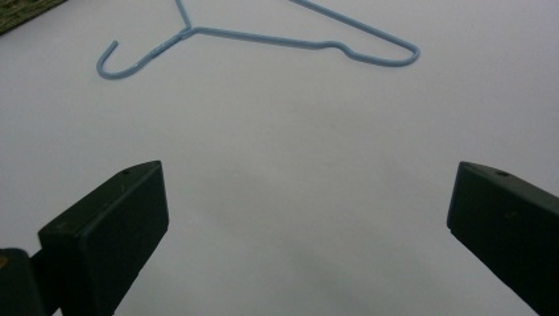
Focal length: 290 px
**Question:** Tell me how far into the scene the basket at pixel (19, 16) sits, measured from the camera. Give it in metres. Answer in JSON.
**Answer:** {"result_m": 0.329}

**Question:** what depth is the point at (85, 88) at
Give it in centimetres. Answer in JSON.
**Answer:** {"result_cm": 26.6}

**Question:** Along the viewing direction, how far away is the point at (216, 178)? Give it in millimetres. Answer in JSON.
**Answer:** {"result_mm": 203}

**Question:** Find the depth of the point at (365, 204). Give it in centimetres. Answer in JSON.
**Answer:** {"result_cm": 18.3}

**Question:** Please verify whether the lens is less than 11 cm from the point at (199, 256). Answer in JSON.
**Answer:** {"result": false}

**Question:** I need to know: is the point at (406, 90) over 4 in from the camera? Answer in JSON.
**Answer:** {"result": true}

